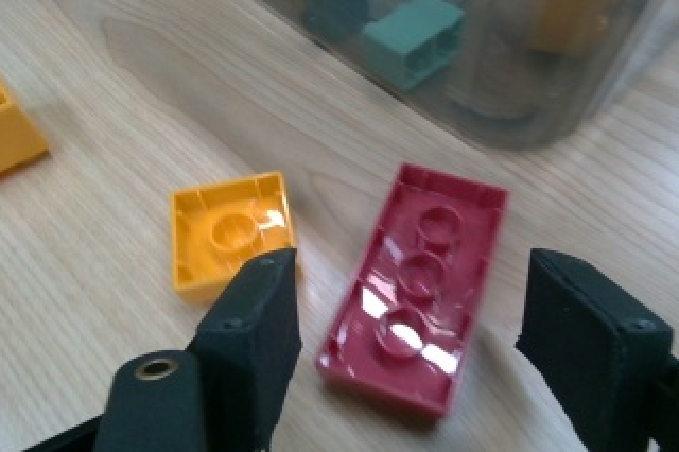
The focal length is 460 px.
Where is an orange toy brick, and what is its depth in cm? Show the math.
Position in the image: (230, 215)
Endpoints: (173, 250), (291, 227)
Apparent size = √((291 − 173)² + (250 − 227)²) = 120 px
Real size ≈ 3.1 cm
Depth = focal length × real size ÷ apparent size = 460 × 3.1 ÷ 120 = 11.9 cm
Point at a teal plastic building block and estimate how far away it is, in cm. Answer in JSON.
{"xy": [410, 41], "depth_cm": 14.2}
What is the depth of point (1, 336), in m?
0.122
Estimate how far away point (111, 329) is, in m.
0.122
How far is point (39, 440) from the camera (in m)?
0.108
